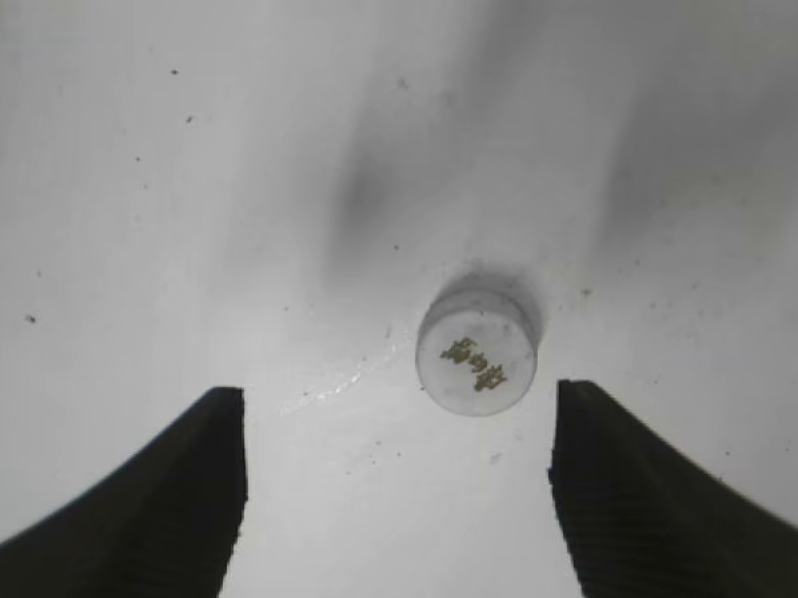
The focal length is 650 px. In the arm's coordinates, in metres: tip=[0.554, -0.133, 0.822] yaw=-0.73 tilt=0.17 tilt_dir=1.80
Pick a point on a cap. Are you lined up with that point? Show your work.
Cap: at (477, 354)
Spot straight below the gripper: (418, 357)
Gap right in the picture ≈ 0.014 m
Gap up in the picture ≈ 0.001 m
Picture right, in the arm's axes = (cos(yaw), sin(yaw)) = (cos(-0.73), sin(-0.73)) = (0.745, -0.667)
Picture up, in the arm's axes = (-sin(yaw), cos(yaw)) = (0.667, 0.745)
Move = gap right × picture right + gap up × picture up = 0.014 × (0.745, -0.667) + 0.001 × (0.667, 0.745) = (0.011, -0.009) m
Goal = tip + move = (0.554, -0.133) + (0.011, -0.009) = (0.565, -0.142) m
Distance to move = √(0.011² + (-0.009)²) = 0.014 m
Lined up (within 0.02 m)? 0.014 < 0.02, so yes
